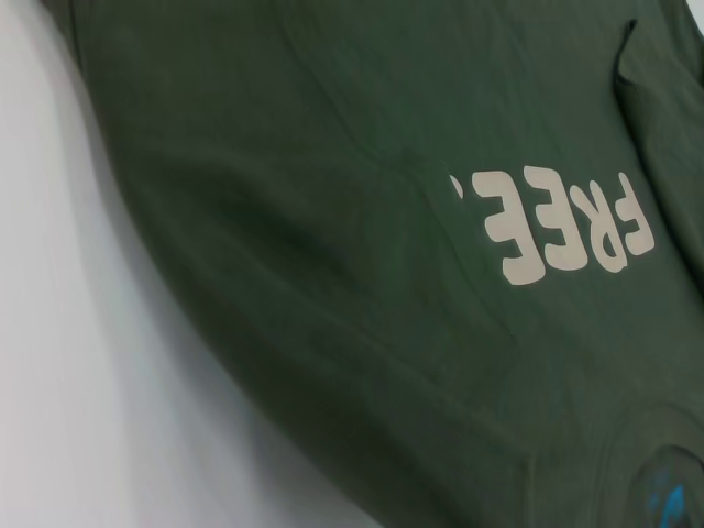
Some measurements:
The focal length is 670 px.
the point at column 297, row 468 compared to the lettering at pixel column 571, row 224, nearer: the point at column 297, row 468
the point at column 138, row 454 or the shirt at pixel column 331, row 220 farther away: the shirt at pixel column 331, row 220
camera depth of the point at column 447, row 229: 267 mm
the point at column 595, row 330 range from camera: 316 mm
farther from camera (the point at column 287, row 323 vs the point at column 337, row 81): the point at column 337, row 81
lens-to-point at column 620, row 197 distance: 373 mm
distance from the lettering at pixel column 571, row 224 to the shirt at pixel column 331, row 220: 159 mm
